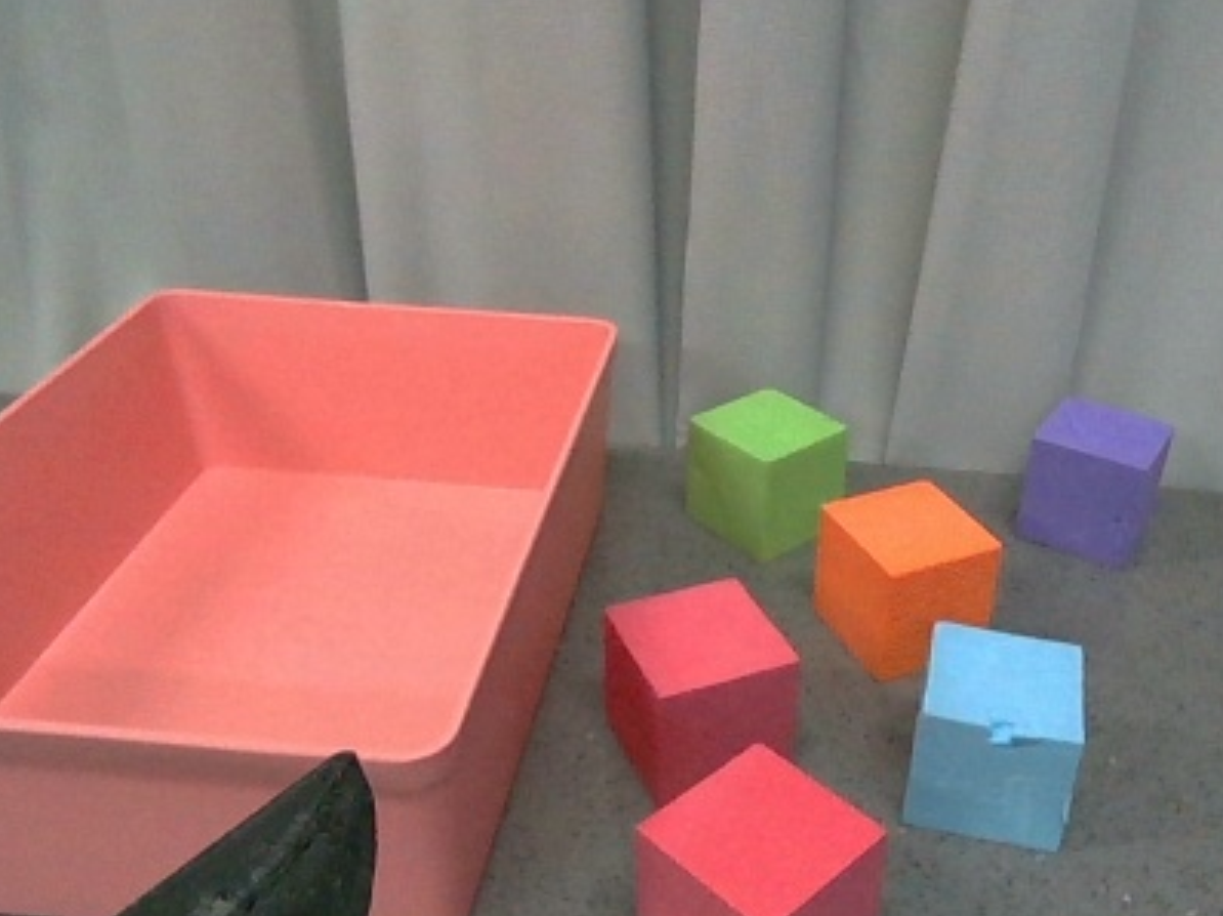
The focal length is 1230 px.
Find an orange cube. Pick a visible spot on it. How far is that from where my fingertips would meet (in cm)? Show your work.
Where the fingertips would meet: at (888, 800), depth ≈ 10.2 cm
Orange cube: at (904, 560), depth ≈ 53.3 cm
Forward = object depth − fingertip depth = 53.3 − 10.2 = 43.1 cm
Right of the fingertips ≈ 5.1 cm
Down from the fingertips ≈ -2.6 cm
Distance = √(forward² + right² + down²) = √(43.1² + 5.1² + (-2.6)²) = 43.5 cm
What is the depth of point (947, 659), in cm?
47.9
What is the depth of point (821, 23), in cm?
59.2
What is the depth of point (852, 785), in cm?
50.3
